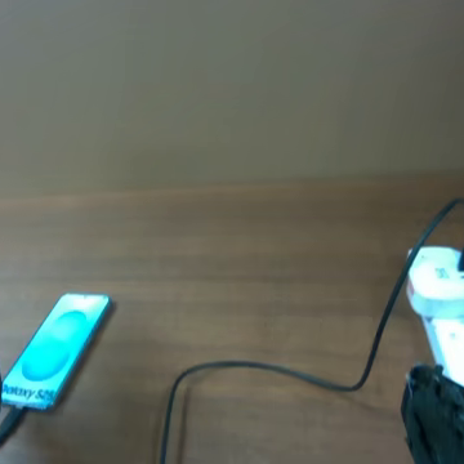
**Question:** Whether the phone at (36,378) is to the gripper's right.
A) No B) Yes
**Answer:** A

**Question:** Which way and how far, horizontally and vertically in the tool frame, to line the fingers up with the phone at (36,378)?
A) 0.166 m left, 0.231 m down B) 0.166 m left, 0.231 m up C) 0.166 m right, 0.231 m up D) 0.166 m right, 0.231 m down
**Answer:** A

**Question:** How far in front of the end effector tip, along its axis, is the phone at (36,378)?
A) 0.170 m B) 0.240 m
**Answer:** B

